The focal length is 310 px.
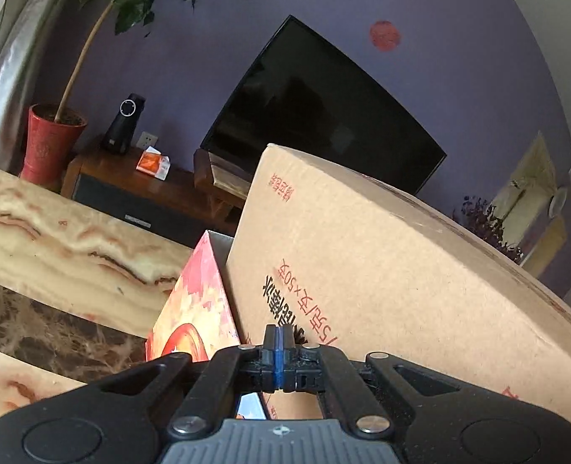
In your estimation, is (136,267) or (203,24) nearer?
(136,267)

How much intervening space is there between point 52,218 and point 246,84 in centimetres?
86.2

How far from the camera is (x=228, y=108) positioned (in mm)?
1124

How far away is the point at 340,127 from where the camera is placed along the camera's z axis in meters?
1.29

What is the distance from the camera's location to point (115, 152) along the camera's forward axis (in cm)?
113.5

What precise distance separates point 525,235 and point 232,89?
3.14m

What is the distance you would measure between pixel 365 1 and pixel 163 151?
1.28 metres

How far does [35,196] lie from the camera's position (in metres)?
0.48

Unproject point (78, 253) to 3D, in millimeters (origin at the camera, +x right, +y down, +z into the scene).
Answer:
(-356, 29, 450)

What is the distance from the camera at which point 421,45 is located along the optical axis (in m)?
1.43

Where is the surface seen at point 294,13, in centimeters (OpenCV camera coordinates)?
(4.7, -104.0, 121.2)

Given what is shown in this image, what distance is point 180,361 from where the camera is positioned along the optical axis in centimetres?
8.5

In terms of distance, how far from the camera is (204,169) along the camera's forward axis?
46.18 inches

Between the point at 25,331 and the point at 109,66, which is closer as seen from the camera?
the point at 25,331

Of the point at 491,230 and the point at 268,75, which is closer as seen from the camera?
the point at 268,75

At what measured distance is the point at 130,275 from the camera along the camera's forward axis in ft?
1.62

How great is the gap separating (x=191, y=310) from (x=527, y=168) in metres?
3.00

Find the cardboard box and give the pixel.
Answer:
(394,265)
